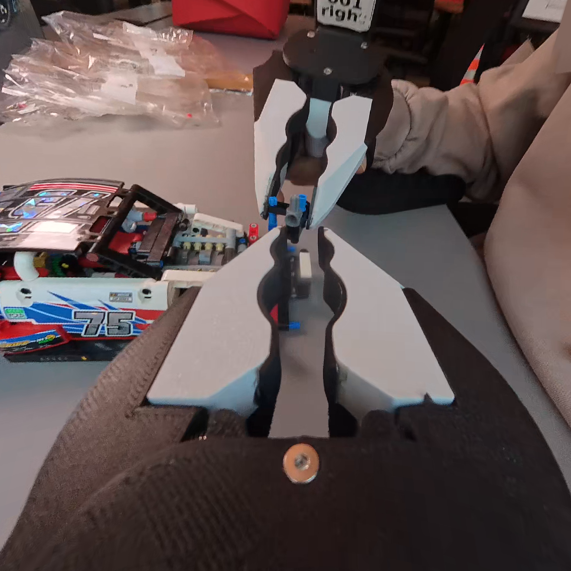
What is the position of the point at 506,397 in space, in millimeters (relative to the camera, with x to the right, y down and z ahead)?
(48, 24, 64)

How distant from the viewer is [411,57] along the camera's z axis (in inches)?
30.84

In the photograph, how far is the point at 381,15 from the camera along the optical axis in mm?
2984

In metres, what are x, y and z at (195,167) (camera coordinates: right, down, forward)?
(-0.110, -0.148, 0.364)

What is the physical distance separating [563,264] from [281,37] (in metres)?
1.018

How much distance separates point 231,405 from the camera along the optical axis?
0.070 m

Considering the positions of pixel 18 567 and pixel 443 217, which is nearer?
pixel 18 567

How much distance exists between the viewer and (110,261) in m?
0.172

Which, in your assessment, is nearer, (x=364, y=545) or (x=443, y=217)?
(x=364, y=545)

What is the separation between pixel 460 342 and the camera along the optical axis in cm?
7.6

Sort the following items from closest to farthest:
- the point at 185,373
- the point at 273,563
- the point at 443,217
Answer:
the point at 273,563
the point at 185,373
the point at 443,217

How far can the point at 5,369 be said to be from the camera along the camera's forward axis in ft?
0.638

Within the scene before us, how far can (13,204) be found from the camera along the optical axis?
7.56 inches

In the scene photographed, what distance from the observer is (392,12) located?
9.964 feet

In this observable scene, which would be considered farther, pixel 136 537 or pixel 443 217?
pixel 443 217

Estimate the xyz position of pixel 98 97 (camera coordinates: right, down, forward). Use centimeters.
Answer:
(-26.2, -26.7, 41.4)

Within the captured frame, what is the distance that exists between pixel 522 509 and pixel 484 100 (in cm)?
42.4

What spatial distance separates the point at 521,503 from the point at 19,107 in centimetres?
63.1

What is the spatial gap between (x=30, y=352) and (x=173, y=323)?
16.6 centimetres

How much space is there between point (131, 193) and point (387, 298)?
0.191m

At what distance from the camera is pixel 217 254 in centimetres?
22.3

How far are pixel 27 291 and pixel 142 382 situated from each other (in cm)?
15.8

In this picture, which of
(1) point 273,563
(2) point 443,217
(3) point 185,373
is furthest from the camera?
(2) point 443,217
